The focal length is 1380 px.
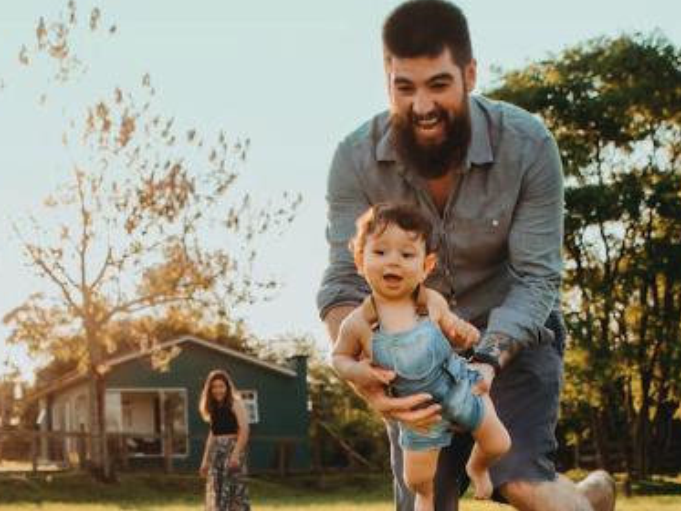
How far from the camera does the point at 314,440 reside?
4556cm

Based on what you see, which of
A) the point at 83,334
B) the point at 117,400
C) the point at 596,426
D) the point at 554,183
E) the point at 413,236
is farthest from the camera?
the point at 117,400

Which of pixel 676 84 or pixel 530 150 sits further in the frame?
pixel 676 84

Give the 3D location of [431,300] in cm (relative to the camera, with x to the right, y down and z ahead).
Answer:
(28, 14, 420)

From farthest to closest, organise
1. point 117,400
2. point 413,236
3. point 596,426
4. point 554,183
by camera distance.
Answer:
1. point 117,400
2. point 596,426
3. point 554,183
4. point 413,236

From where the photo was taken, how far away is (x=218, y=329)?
3536 centimetres

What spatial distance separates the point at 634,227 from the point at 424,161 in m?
32.9

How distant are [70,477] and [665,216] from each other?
655 inches

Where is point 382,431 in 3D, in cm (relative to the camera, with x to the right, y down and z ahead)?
(142, 596, 4701)

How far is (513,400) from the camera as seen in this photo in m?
5.26

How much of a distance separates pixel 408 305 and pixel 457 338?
8.1 inches

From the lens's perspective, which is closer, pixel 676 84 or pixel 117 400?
pixel 676 84

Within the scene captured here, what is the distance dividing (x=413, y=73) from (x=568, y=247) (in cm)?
3287

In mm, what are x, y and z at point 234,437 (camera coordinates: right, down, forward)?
(-1200, 2057, 15753)

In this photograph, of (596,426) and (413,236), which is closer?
(413,236)

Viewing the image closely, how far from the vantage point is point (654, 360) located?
37017 millimetres

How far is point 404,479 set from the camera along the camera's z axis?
4.96m

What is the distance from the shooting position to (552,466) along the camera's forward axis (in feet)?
17.3

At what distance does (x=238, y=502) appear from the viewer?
14767 mm

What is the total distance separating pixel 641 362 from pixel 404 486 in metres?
32.9

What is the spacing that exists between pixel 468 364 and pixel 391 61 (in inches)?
41.3

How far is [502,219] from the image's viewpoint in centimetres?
512

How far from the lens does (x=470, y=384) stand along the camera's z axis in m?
4.24
